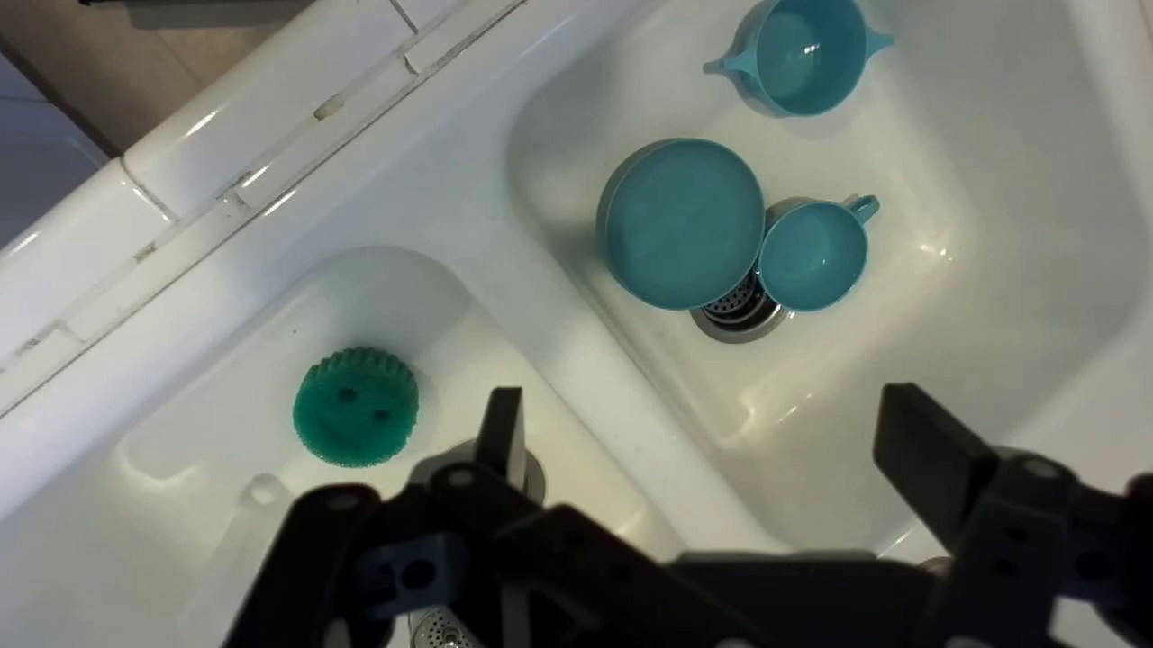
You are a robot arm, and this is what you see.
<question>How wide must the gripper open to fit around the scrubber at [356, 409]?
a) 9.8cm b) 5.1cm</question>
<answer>a) 9.8cm</answer>
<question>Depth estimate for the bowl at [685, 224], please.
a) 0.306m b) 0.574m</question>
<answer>b) 0.574m</answer>
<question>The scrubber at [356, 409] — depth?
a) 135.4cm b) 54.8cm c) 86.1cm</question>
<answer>b) 54.8cm</answer>
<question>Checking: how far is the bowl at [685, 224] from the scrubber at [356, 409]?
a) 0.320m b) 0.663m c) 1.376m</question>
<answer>a) 0.320m</answer>
